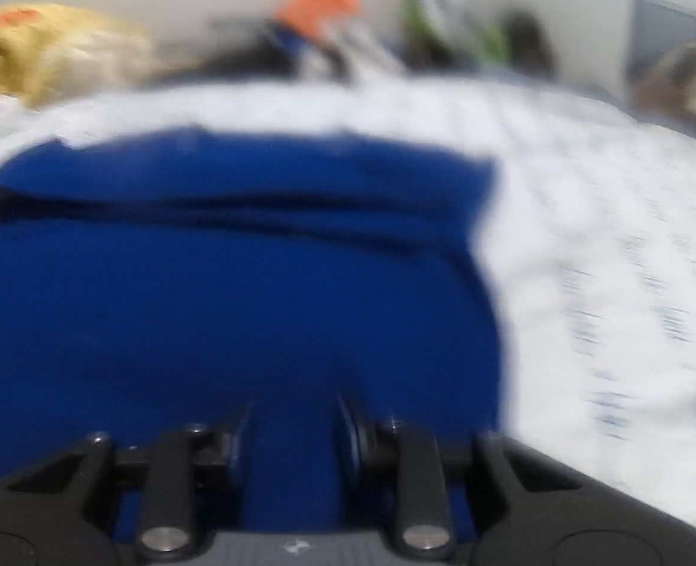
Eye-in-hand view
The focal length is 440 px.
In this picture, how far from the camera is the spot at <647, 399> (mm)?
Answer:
Estimated at 175 mm.
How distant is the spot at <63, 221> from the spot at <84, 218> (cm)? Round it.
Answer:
They're about 2 cm apart.
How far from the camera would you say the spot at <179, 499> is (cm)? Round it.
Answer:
6 cm, roughly.
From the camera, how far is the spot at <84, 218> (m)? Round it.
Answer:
Around 0.29 m.
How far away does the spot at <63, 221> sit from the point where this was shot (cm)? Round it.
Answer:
Close to 28 cm.
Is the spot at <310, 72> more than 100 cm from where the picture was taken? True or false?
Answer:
False.
